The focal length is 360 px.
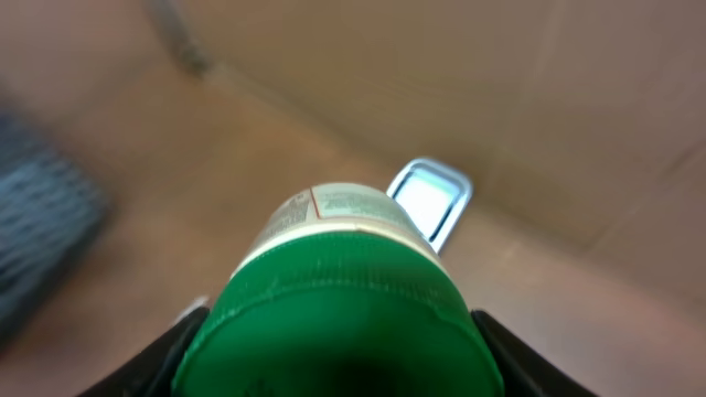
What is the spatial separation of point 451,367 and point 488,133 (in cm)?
41.3

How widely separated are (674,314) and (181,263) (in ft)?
2.04

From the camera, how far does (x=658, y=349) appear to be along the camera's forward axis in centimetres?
38.4

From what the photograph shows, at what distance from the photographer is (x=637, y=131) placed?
31.6 centimetres

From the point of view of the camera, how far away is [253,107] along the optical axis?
66.4 cm

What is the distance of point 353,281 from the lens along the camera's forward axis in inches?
2.48

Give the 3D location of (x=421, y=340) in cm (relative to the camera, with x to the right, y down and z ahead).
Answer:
(1.3, 2.5, 6.3)

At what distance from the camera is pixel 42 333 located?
48.8 cm

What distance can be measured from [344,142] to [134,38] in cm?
57.5

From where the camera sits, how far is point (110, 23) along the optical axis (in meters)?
0.73

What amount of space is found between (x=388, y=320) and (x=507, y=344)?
1.10 inches

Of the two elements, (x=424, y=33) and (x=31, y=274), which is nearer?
(x=424, y=33)

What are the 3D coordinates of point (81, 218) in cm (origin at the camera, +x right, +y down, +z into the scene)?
(-37.5, 3.1, 49.5)

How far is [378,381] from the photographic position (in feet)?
0.21

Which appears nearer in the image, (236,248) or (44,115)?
(236,248)

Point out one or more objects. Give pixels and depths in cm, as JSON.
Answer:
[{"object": "scanner", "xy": [430, 199], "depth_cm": 42.8}]

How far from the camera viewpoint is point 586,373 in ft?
1.25

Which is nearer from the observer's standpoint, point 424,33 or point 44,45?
point 424,33
